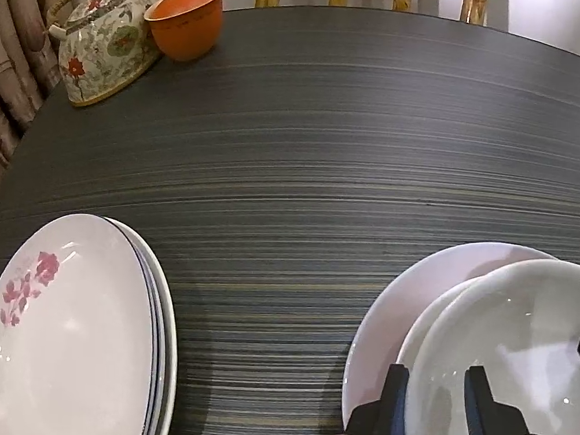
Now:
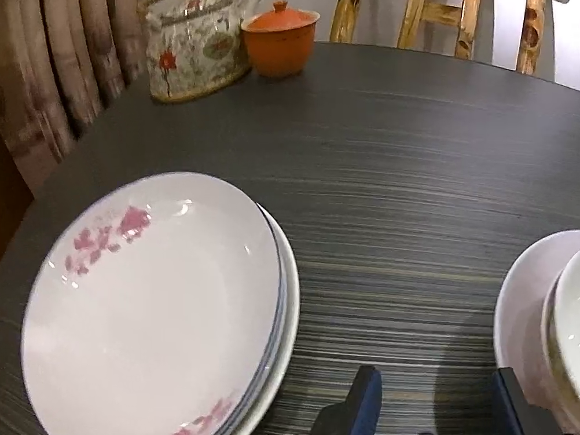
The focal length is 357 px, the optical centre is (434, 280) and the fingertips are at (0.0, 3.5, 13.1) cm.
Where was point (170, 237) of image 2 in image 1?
[77, 277]
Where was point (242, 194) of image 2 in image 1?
[127, 229]
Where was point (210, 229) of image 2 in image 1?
[107, 266]
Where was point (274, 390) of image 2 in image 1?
[167, 429]
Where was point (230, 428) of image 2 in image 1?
out of view
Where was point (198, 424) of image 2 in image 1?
out of view
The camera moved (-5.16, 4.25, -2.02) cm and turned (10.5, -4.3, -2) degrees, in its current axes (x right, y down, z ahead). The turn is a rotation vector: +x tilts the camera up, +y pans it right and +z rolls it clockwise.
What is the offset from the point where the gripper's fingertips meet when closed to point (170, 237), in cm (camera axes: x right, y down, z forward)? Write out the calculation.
Match in image 1: (77, 277)
Lens distortion: noticeable, but triangulation still works here
With the camera's turn undone = (77, 277) rotated by (-10.5, 4.3, 2) degrees = (122, 330)
Disparity in y = 330 - 237 = 93 px
Pixels from centre = 330 - 280 = 50 px
Depth = (focal length × move down - pixels from centre × move ahead) / disparity = (357 × 4.25 - 50 × (-2.02)) / 93 = (1517.25 - (-101)) / 93 = 1618.25 / 93 = 17.4 cm
Right of the camera ≈ -16.3 cm
Down from the camera ≈ -2.7 cm
Offset = (right, down, depth) - fingertips = (-16.3, -2.7, 17.4) - (0.0, 3.5, 13.1) = (-16.3, -6.2, 4.3) cm
Would the fingertips close on that exact spot? no
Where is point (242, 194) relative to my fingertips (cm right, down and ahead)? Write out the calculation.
Match in image 1: (127, 229)
Lens distortion: noticeable, but triangulation still works here
With the camera's turn undone = (127, 229) rotated by (-10.5, 4.3, 2) degrees = (175, 286)
Disparity in y = 286 - 194 = 92 px
Pixels from centre = 286 - 280 = 6 px
Depth = (focal length × move down - pixels from centre × move ahead) / disparity = (357 × 4.25 - 6 × (-2.02)) / 92 = (1517.25 - (-12.12)) / 92 = 1529.37 / 92 = 16.6 cm
Right of the camera ≈ -10.2 cm
Down from the camera ≈ -4.6 cm
Offset = (right, down, depth) - fingertips = (-10.2, -4.6, 16.6) - (0.0, 3.5, 13.1) = (-10.2, -8.1, 3.5) cm
Would the fingertips close on that exact spot? no
